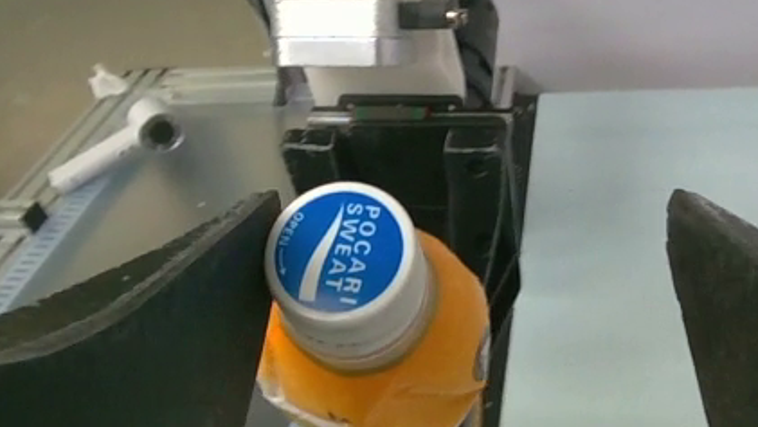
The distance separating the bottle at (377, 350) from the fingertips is 3.6 centimetres.
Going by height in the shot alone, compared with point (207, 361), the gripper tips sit higher.
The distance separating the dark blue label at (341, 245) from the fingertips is 2.9 centimetres.
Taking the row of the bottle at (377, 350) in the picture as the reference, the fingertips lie above it.
